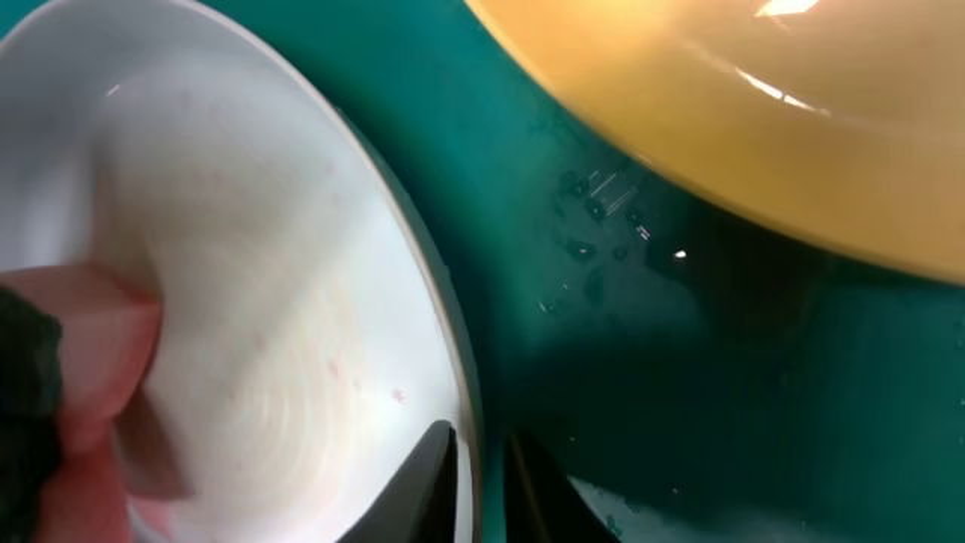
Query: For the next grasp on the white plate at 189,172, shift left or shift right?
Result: left
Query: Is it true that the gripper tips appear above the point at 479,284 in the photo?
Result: no
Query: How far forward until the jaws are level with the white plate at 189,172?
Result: 5 centimetres
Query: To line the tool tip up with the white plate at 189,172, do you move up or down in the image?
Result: up
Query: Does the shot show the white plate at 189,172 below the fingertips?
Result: no
